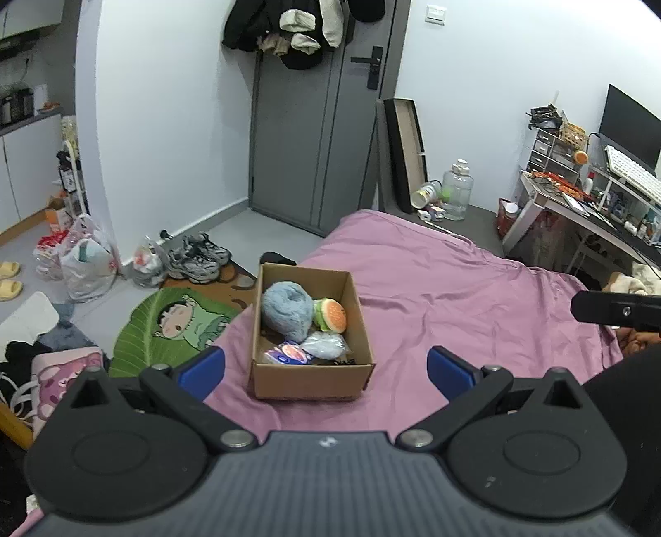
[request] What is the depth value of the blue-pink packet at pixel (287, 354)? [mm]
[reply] That's 438 mm.
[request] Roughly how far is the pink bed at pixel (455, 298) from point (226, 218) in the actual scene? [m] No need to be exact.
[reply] 1.45 m or so.
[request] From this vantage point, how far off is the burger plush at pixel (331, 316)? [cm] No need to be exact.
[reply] It's 50 cm away.
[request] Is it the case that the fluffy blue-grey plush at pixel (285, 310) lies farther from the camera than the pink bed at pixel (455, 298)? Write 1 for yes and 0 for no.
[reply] 0
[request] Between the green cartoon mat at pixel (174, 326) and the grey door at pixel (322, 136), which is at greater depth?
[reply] The grey door is farther.
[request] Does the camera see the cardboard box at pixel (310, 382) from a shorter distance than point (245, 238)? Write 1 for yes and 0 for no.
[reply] 1
